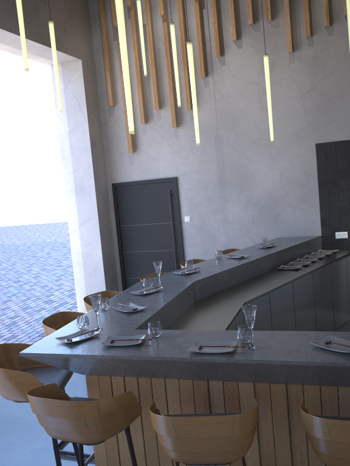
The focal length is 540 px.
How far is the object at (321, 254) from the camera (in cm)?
660.5
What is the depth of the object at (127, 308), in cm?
405.1
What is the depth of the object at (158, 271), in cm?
474.7
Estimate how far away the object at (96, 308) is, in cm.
355.7
